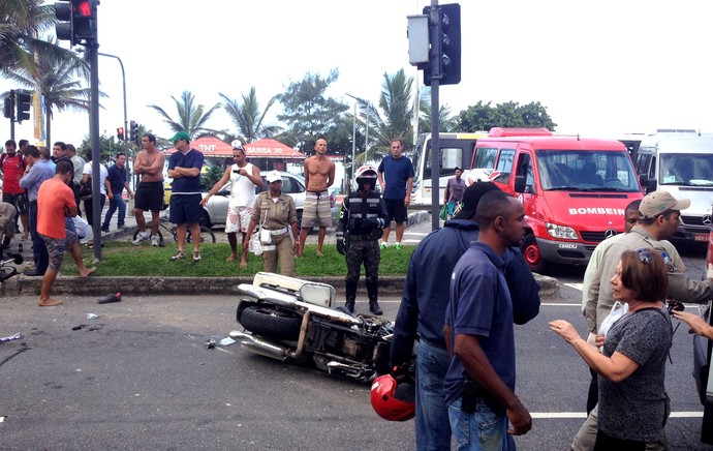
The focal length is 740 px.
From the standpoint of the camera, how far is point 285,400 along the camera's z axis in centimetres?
567

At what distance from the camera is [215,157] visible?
46.4 meters

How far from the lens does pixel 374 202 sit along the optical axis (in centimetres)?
815

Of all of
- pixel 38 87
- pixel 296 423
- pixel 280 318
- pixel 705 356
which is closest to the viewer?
pixel 705 356

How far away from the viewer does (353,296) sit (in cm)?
838

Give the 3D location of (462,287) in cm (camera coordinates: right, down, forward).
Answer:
(44, 25, 304)

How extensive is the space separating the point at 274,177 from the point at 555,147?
236 inches

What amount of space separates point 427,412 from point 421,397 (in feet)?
0.28

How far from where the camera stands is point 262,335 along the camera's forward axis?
631cm

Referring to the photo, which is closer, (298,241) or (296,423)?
(296,423)

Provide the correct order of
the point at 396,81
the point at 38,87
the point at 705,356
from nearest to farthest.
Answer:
the point at 705,356, the point at 38,87, the point at 396,81

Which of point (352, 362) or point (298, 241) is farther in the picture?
point (298, 241)

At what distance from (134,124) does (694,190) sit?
22.7 meters

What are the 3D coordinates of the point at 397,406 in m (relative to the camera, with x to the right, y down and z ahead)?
(0.21, 0.91, 3.75)

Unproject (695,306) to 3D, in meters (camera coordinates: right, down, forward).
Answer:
(4.44, 1.06, 9.66)

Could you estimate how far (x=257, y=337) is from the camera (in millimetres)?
6445

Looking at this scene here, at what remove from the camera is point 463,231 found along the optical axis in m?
3.67

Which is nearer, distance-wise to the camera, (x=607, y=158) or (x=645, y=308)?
(x=645, y=308)

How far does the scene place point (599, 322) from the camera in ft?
15.1

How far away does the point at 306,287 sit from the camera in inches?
249

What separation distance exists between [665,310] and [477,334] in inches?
43.7

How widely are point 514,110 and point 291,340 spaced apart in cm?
3694

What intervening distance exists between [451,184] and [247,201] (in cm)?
677
